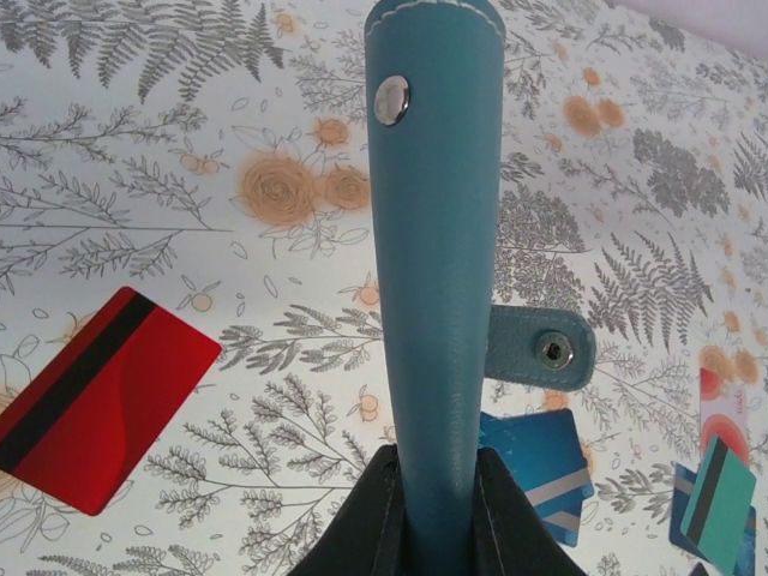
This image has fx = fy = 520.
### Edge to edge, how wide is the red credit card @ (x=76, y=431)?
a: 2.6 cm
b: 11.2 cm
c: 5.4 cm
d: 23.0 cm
c

